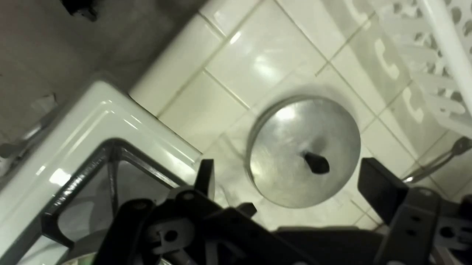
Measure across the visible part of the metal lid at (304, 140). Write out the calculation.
True size ~ 15.1 cm
Edges: (295, 208), (311, 95)
Apparent size = sqrt((311 - 295)**2 + (208 - 95)**2) = 114 px
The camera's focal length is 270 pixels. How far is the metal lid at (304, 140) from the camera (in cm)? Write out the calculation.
Distance from the camera = focal length * true size / apparent size = 270 * 15.1 / 114 = 35.8 cm
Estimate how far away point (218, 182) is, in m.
0.358
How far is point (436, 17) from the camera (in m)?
0.255
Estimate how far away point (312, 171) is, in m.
0.321
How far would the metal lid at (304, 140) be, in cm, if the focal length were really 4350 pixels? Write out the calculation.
Distance from the camera = focal length * true size / apparent size = 4350 * 15.1 / 114 = 576.2 cm
